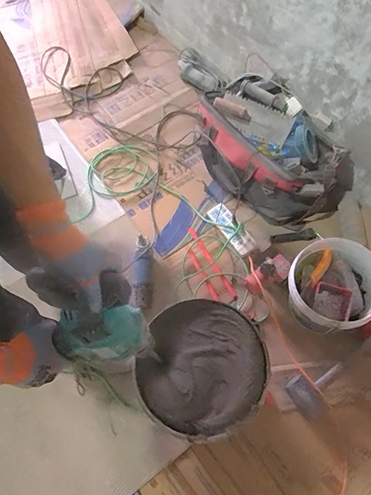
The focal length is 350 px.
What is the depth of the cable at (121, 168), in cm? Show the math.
Opposite edges: (87, 172), (155, 172)
Actual size ≈ 28.4 cm
Apparent size = 155 − 87 = 68 px
Distance = focal length × actual size / apparent size = 350 × 28.4 / 68 = 146.2 cm
